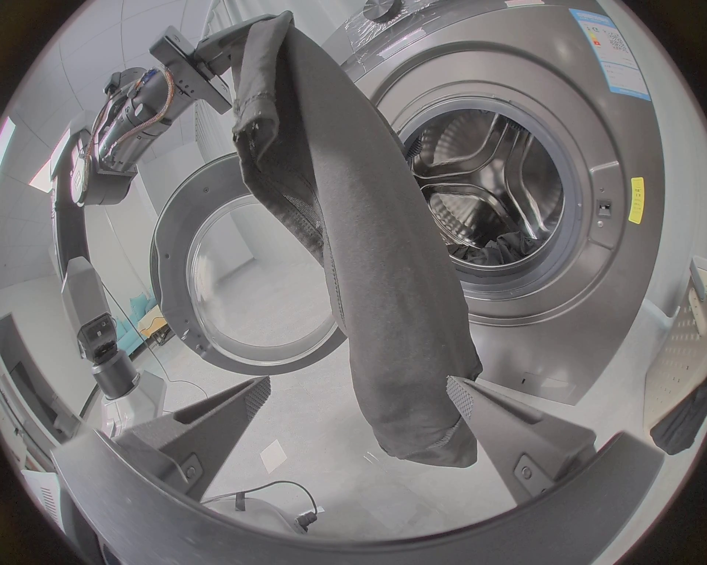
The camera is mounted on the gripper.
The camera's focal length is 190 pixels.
From where the picture was taken, the spot at (192, 325) is about 28.9 cm away.
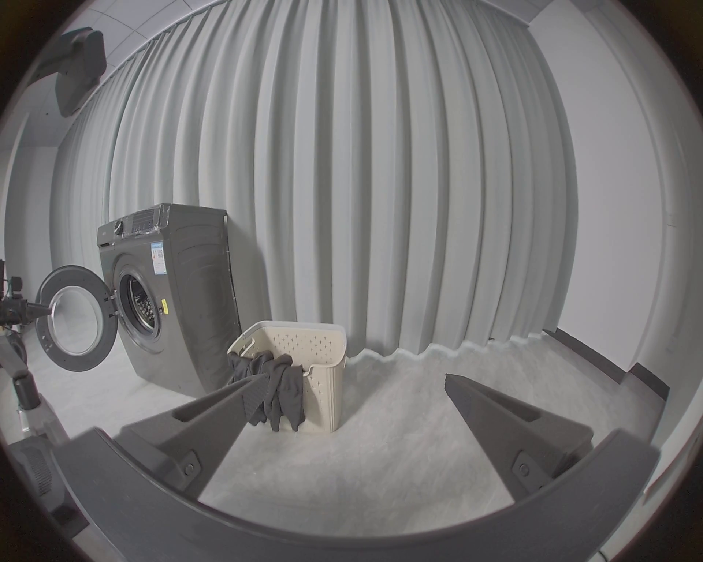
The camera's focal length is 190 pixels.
From where the picture was taken, the spot at (391, 169) is about 79.6 cm away.
